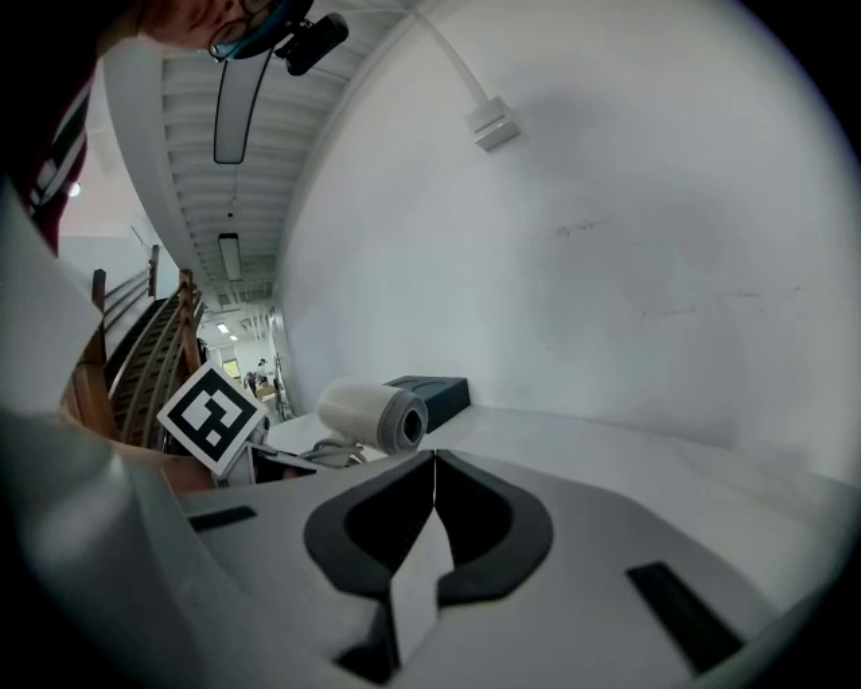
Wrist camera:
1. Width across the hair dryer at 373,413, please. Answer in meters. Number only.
0.065
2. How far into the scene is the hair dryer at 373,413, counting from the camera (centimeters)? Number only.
18.7
